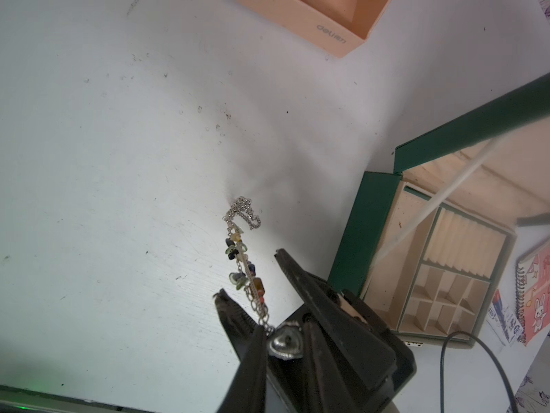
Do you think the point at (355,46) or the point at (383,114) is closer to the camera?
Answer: the point at (355,46)
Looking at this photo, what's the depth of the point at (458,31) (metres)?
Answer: approximately 0.291 m
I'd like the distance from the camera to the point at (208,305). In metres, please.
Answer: approximately 0.265 m
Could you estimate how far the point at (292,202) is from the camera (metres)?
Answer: approximately 0.270 m
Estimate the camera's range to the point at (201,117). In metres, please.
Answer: approximately 0.228 m
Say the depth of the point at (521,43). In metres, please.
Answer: approximately 0.326 m
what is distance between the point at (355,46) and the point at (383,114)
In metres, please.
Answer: approximately 0.092 m
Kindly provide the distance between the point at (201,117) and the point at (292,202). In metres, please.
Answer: approximately 0.126 m
